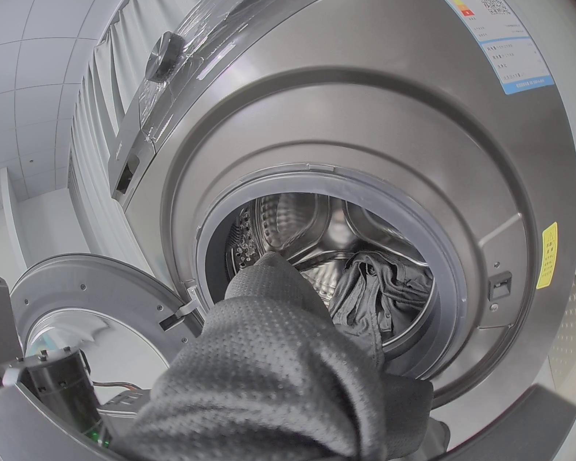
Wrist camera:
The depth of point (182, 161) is 7.4 in.
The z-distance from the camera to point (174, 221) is 9.3 in.
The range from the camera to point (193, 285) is 11.1 in.
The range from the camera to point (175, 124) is 6.5 in.
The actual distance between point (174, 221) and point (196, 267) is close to 2.8 in.
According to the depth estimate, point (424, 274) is 10.3 in from the camera.
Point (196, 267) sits 9.5 in from the camera.
